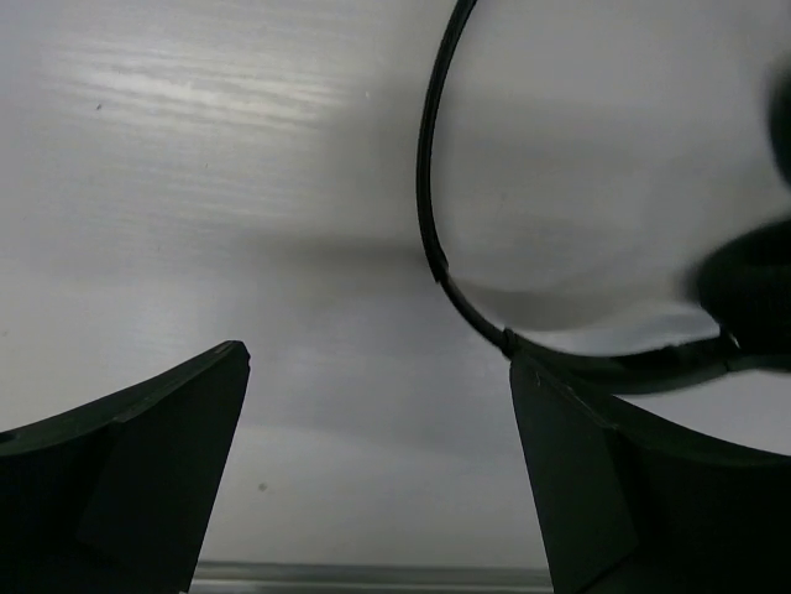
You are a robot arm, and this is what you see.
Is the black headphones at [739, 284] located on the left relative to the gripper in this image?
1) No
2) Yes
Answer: 1
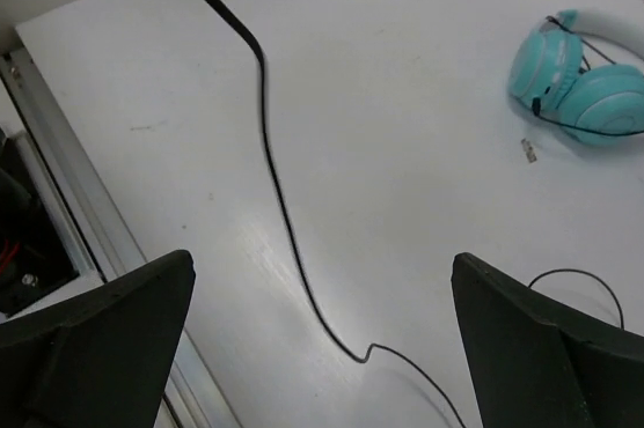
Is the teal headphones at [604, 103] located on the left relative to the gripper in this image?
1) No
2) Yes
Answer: 1
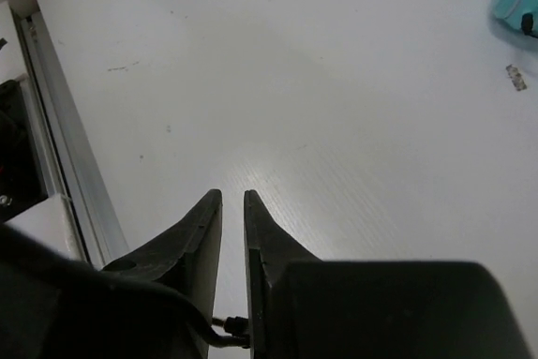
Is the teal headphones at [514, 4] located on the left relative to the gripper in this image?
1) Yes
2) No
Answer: 2
